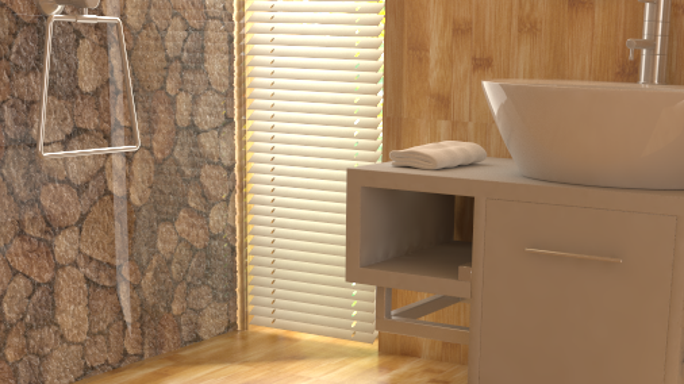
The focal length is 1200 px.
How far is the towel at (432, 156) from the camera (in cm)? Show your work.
Edges: (391, 162), (484, 149)
Actual size ≈ 22.5 cm
Size in pixels = √((484 − 391)² + (162 − 149)²) = 94 px
Depth = focal length × actual size / size in pixels = 1200 × 22.5 / 94 = 287.2 cm
